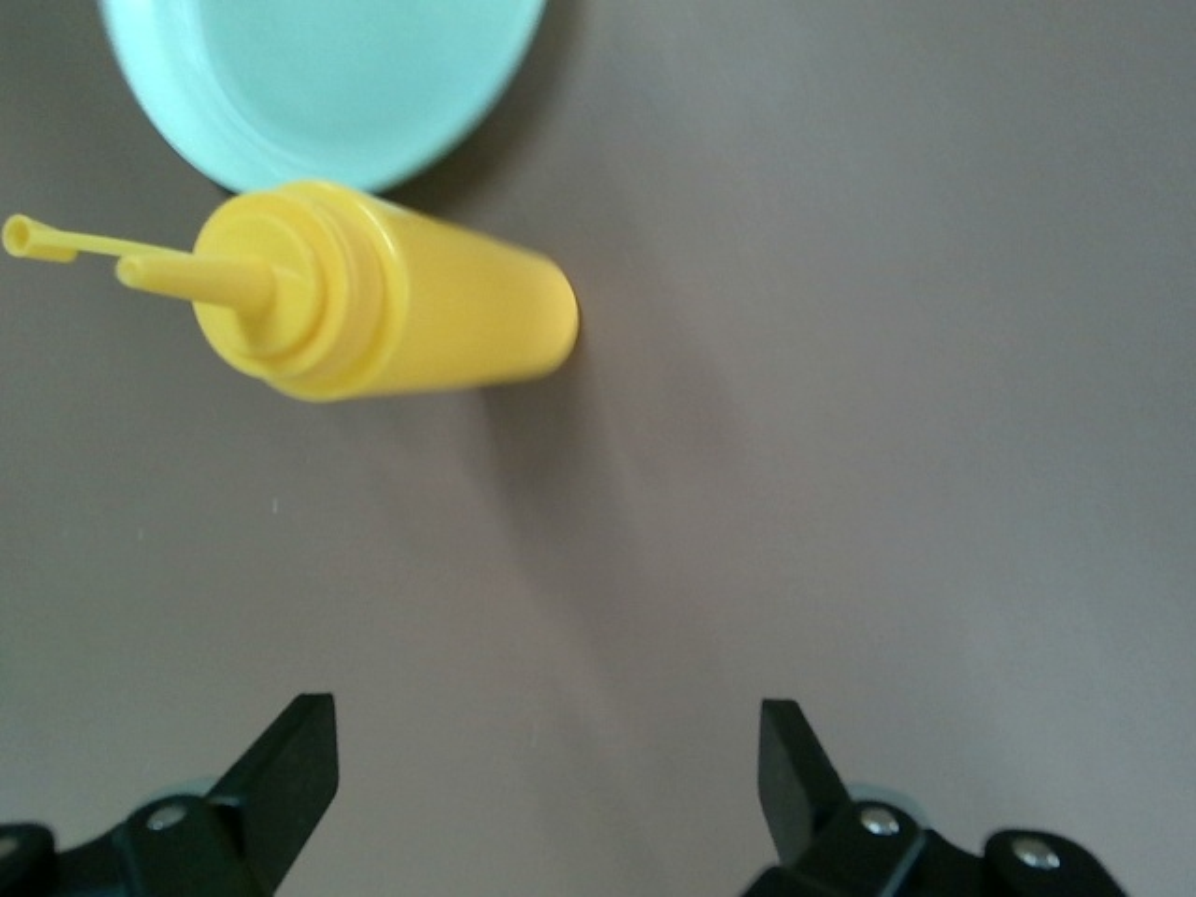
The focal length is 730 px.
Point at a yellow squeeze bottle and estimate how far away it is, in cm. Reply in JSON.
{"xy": [333, 294], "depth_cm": 14.3}
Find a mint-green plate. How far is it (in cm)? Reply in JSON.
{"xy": [268, 92], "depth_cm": 30.4}
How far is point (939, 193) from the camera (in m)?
0.244
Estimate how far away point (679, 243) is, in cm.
27.0
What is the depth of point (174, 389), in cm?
34.1
